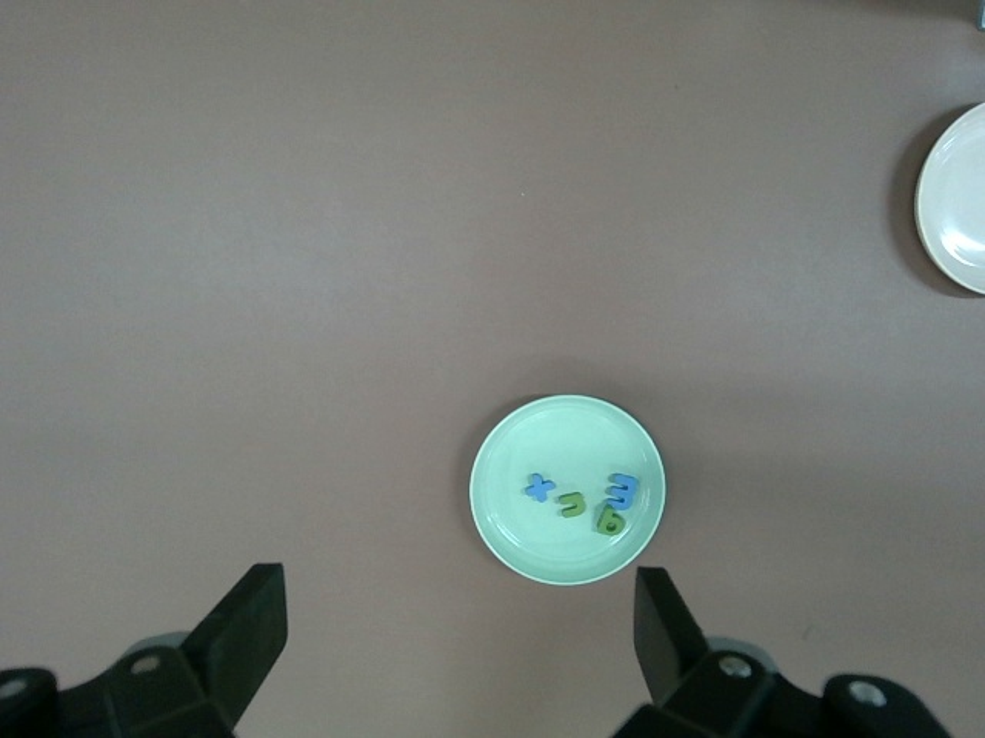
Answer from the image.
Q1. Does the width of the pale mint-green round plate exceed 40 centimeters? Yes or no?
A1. no

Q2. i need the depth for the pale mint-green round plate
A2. I'd say 62.6 centimeters.

